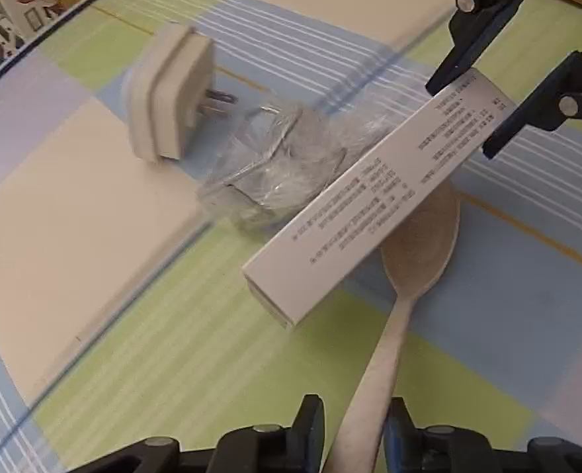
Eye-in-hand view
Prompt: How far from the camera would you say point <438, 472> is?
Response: 3.3 inches

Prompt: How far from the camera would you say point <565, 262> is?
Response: 7.4 inches

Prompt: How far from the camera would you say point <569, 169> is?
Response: 8.4 inches

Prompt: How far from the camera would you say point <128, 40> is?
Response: 14.9 inches

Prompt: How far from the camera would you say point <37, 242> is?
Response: 10.6 inches

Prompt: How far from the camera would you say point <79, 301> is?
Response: 9.4 inches

